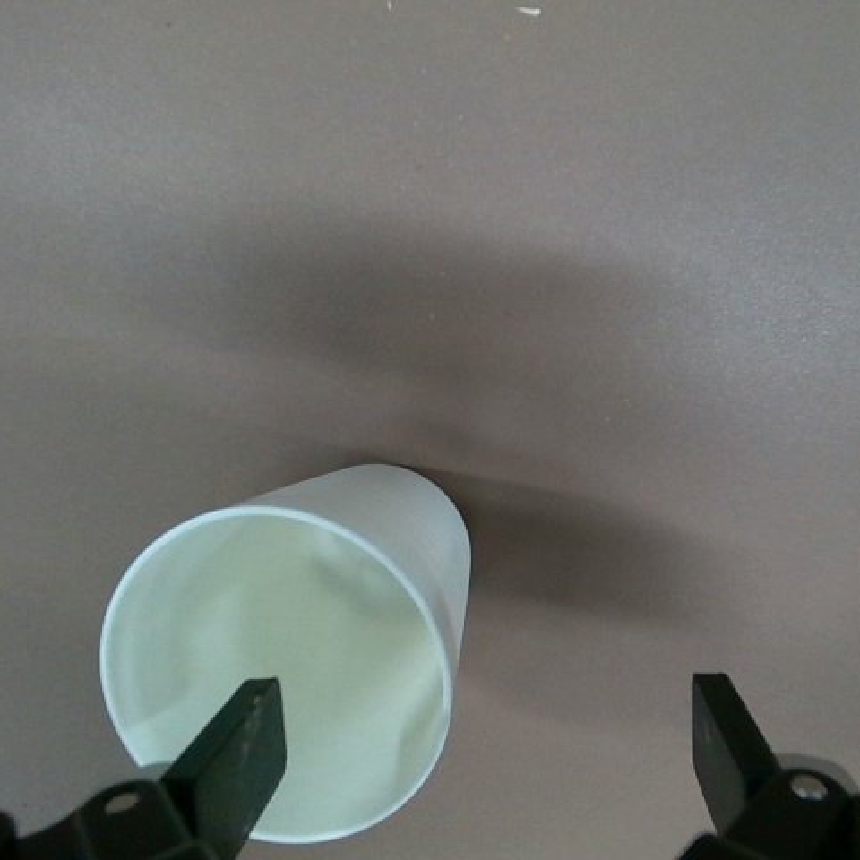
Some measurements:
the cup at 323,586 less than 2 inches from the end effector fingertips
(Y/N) N
